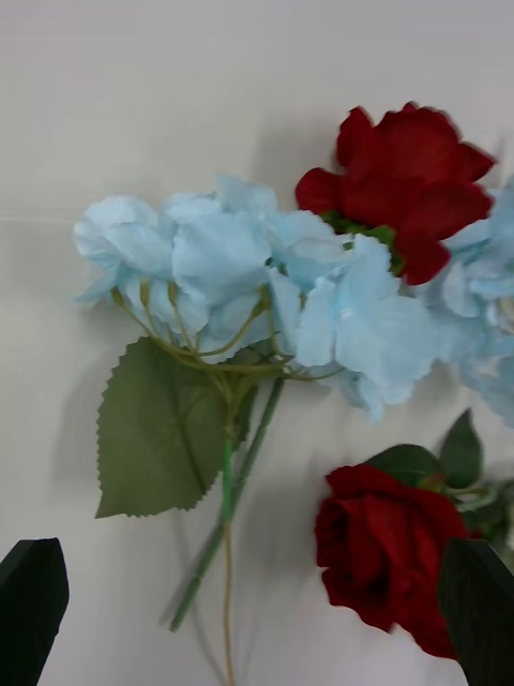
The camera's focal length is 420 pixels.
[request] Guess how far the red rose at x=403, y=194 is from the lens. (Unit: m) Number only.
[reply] 0.210
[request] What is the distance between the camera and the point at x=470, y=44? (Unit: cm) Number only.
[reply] 27.5
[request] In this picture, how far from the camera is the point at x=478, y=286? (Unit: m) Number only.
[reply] 0.230
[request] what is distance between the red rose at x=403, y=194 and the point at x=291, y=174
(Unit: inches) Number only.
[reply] 2.5
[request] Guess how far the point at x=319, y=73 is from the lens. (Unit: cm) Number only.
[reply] 23.7
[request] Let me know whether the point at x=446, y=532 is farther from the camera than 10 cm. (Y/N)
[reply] Y
